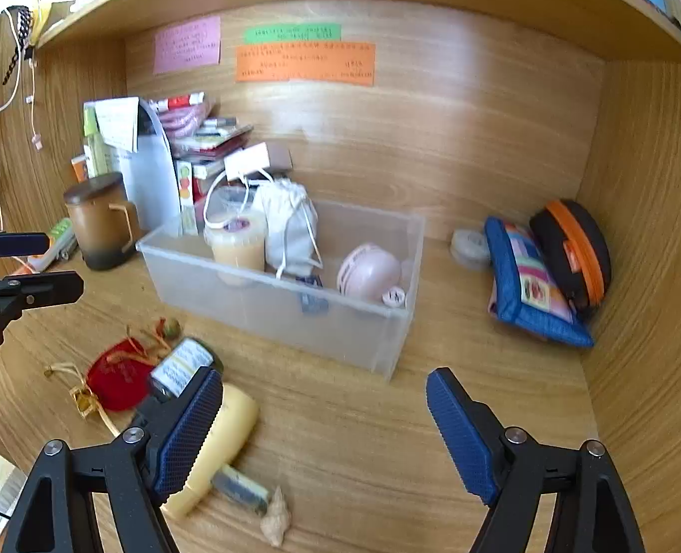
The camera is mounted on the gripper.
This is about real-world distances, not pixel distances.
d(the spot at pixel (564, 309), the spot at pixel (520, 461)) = 27.9 cm
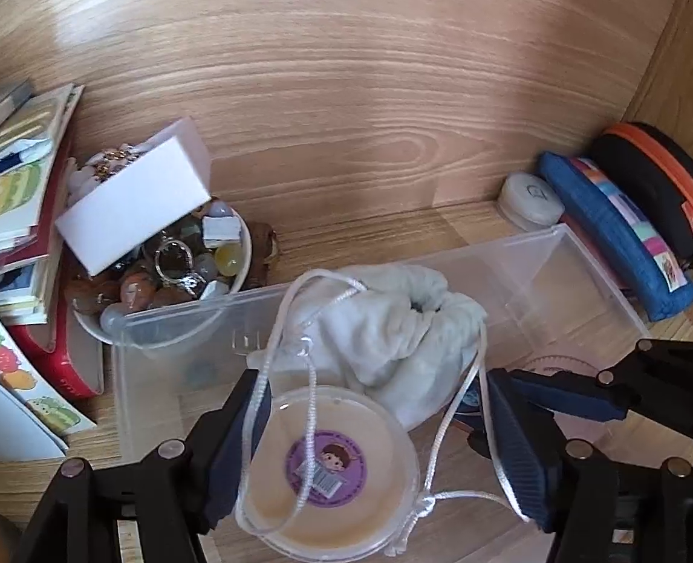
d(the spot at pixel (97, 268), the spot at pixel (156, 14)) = 12.9 cm
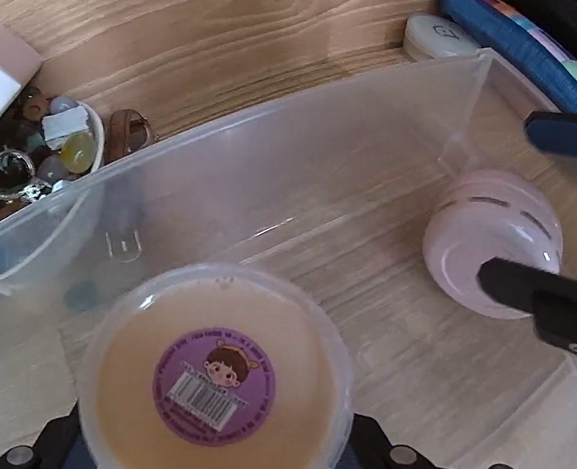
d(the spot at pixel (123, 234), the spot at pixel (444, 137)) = 17.7 cm
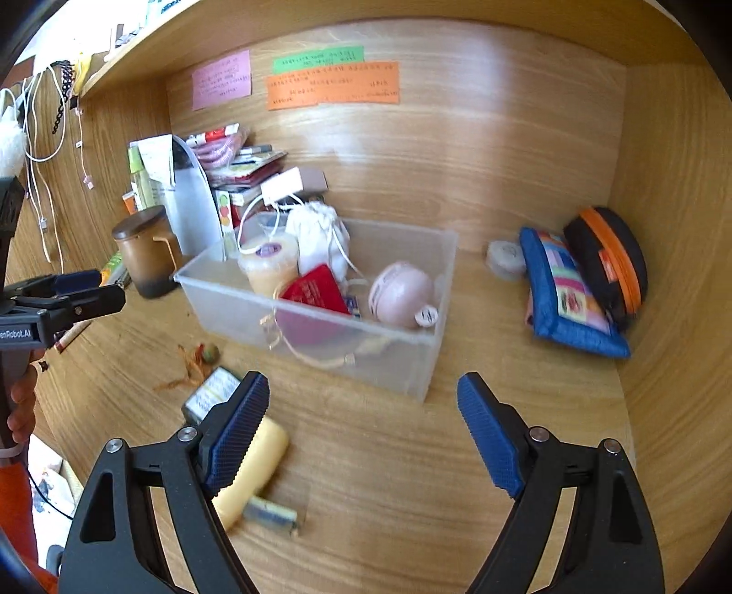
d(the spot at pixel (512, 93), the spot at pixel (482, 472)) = 41.0 cm
